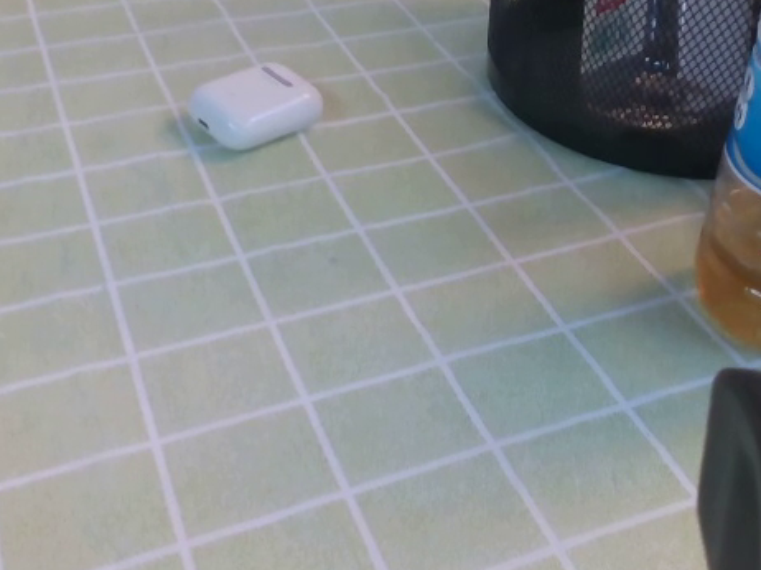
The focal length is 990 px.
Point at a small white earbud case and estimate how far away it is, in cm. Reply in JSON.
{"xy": [259, 104], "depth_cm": 43.7}
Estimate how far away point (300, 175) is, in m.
0.430
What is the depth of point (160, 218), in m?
0.402
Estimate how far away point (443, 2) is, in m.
0.573
